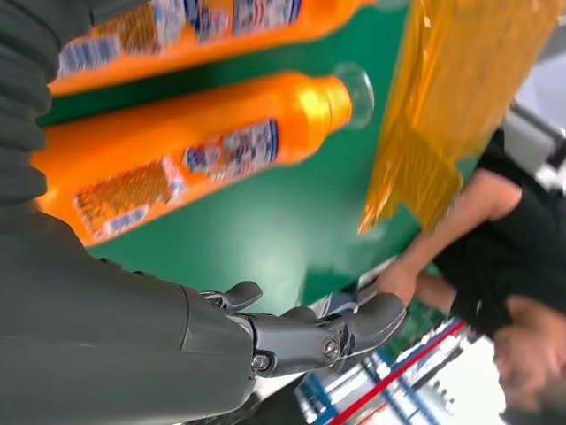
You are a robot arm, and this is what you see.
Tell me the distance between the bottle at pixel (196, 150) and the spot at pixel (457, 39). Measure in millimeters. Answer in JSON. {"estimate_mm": 365}
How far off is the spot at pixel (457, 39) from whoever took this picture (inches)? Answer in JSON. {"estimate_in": 18.2}
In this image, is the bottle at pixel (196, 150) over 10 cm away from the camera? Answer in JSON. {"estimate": true}
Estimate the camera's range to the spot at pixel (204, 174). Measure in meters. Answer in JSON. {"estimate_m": 0.323}
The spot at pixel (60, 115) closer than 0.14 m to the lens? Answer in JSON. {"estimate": false}
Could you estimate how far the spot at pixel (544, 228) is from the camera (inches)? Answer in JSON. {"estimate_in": 29.6}
